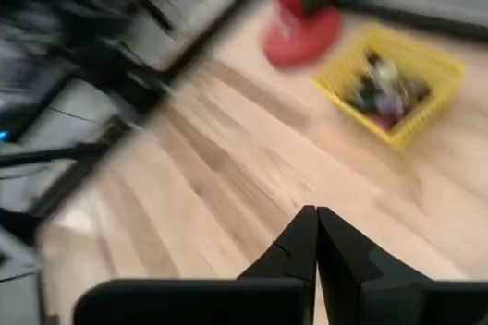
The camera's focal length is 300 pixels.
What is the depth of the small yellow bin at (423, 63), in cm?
36.4
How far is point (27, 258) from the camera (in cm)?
56.9
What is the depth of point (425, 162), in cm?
34.1
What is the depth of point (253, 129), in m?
0.493
